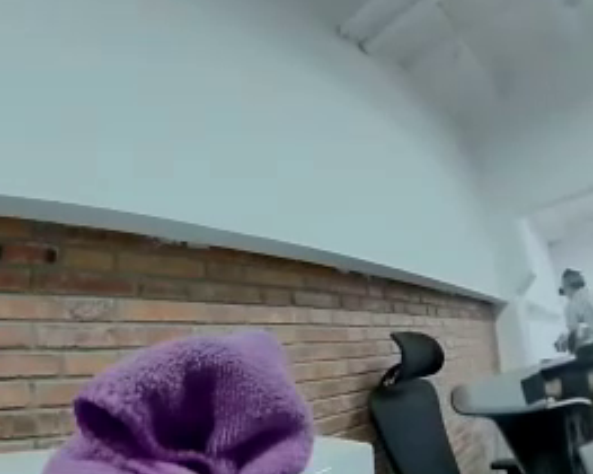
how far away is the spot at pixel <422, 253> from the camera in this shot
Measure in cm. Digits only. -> 153.0
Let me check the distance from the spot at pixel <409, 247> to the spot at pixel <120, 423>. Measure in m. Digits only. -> 1.462
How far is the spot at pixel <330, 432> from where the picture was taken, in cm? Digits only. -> 97.2
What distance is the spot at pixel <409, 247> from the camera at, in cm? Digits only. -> 144.5
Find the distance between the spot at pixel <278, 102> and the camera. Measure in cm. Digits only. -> 113.9
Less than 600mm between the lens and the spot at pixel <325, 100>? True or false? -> false
